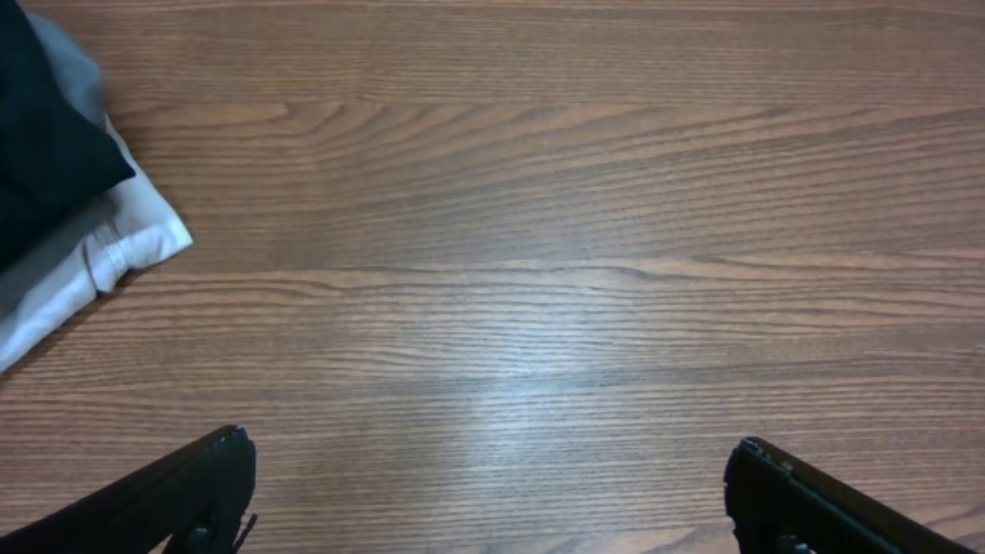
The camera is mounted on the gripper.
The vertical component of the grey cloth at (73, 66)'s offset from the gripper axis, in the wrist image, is 57 millimeters up.
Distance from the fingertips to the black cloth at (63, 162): 239 millimeters.
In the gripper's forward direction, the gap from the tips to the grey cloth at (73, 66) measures 211 millimeters.
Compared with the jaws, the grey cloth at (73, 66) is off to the left.
